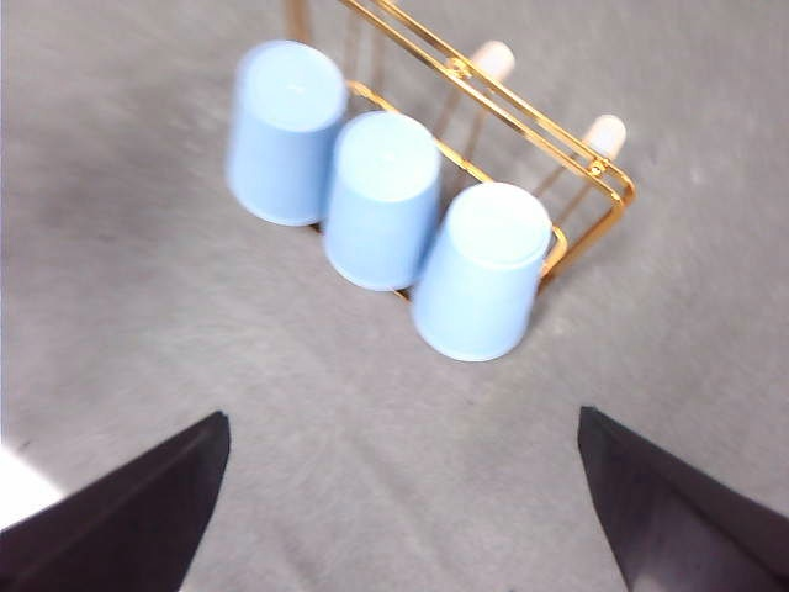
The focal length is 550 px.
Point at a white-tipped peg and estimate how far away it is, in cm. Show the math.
Position in the image: (607, 135)
Edge pixels: (592, 125), (622, 144)
Size in the image = sqrt((622 - 592)**2 + (144 - 125)**2) = 36 px
Real size ~ 2.1 cm
Depth = focal length * real size / size in the image = 550 * 2.1 / 36 = 32.1 cm
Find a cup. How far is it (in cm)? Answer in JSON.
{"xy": [291, 95], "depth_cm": 31.1}
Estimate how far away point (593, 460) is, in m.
0.11
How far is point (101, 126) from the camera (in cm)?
45.6
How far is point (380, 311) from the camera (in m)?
0.43
